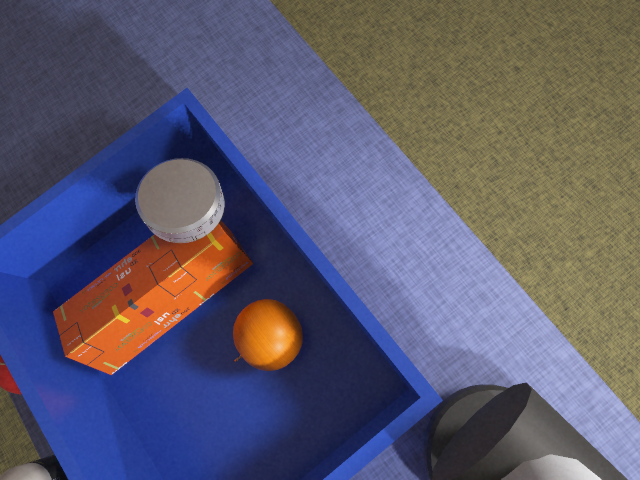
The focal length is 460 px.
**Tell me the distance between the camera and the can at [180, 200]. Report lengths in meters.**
0.463

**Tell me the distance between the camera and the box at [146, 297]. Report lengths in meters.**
0.478

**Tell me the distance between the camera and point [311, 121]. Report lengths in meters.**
0.604

